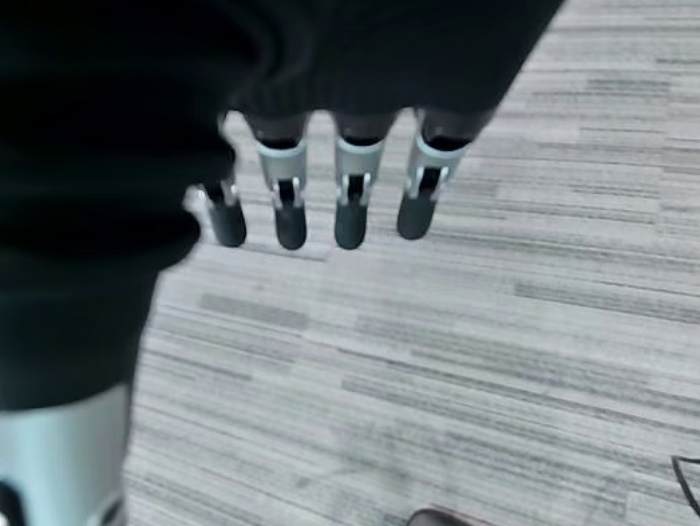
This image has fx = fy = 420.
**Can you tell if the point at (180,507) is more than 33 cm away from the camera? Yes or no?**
Yes

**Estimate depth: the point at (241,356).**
Around 65.9 cm

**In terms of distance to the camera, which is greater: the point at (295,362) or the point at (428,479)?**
The point at (295,362)

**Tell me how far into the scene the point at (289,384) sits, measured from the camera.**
Around 62.5 cm

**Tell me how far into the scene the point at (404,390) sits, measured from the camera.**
Around 58.6 cm

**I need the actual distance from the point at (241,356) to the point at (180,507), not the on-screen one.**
Around 24.3 cm

